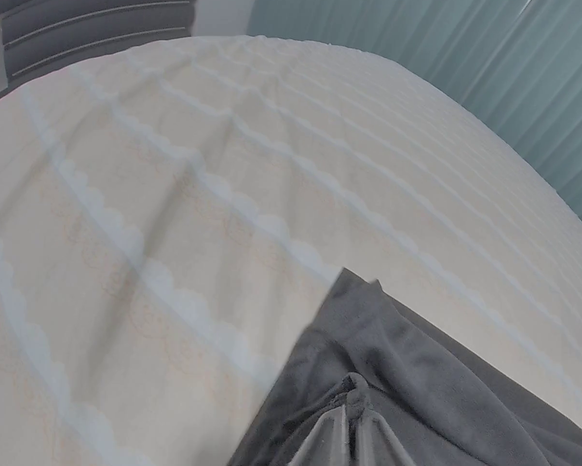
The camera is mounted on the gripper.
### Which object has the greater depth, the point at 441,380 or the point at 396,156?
Looking at the point at 441,380 and the point at 396,156, the one further back is the point at 396,156.

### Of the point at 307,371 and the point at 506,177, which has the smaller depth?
In this photo, of the point at 307,371 and the point at 506,177, the one closer to the camera is the point at 307,371.

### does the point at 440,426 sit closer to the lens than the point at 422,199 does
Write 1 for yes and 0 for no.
1

